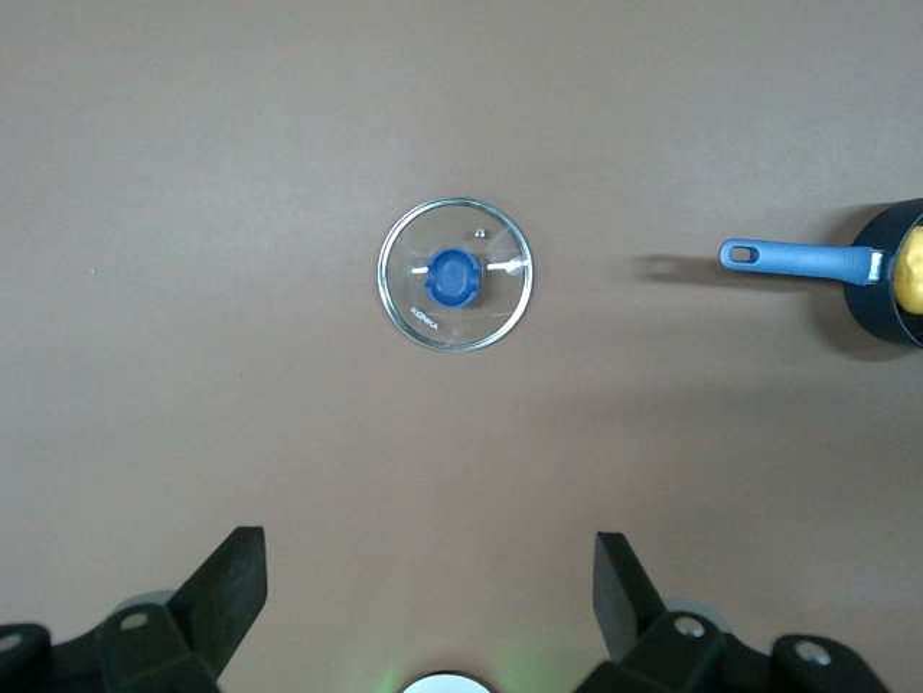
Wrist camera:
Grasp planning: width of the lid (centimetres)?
17.2
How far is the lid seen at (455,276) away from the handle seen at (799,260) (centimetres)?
33.2
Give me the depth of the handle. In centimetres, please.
52.6
